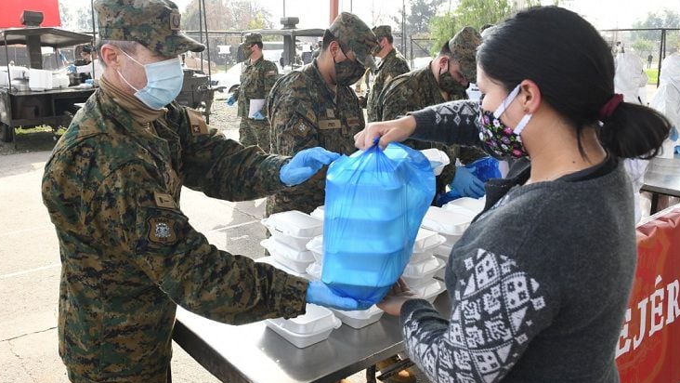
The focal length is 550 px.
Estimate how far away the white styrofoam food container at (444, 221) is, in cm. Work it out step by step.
Edges: (425, 214), (466, 228)
Actual span ≈ 16.5 cm
Span in pixels = √((466 - 425)² + (228 - 214)²) = 43 px
Distance = focal length × actual span / span in pixels = 550 × 16.5 / 43 = 211.0 cm
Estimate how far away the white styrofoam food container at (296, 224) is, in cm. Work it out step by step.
Edges: (262, 221), (322, 226)
Actual span ≈ 22.2 cm
Span in pixels = √((322 - 262)² + (226 - 221)²) = 60 px
Distance = focal length × actual span / span in pixels = 550 × 22.2 / 60 = 203.5 cm
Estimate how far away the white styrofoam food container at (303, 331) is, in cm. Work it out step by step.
Edges: (277, 334), (340, 320)
Actual span ≈ 20.3 cm
Span in pixels = √((340 - 277)² + (334 - 320)²) = 65 px
Distance = focal length × actual span / span in pixels = 550 × 20.3 / 65 = 171.8 cm
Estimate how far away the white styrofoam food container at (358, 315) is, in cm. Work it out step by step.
Edges: (336, 316), (383, 311)
Actual span ≈ 15.5 cm
Span in pixels = √((383 - 336)² + (316 - 311)²) = 47 px
Distance = focal length × actual span / span in pixels = 550 × 15.5 / 47 = 181.4 cm
